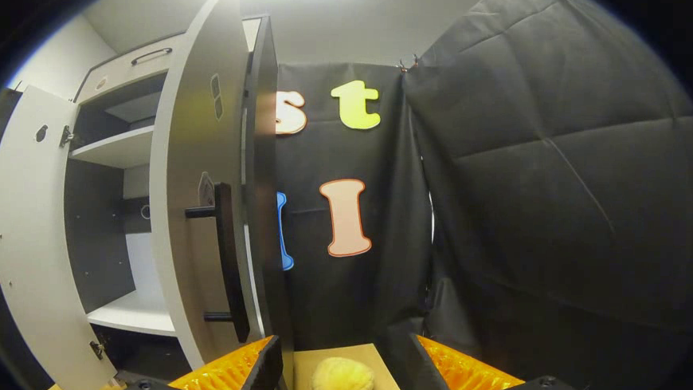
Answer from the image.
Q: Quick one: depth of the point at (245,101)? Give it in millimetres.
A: approx. 375 mm
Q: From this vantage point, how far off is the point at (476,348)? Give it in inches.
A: approx. 21.9 in
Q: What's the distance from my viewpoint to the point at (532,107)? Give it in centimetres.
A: approx. 41.5 cm
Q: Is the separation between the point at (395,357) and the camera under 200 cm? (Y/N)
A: Y
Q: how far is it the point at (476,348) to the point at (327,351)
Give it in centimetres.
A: approx. 47.7 cm
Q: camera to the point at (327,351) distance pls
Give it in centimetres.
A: approx. 67.2 cm
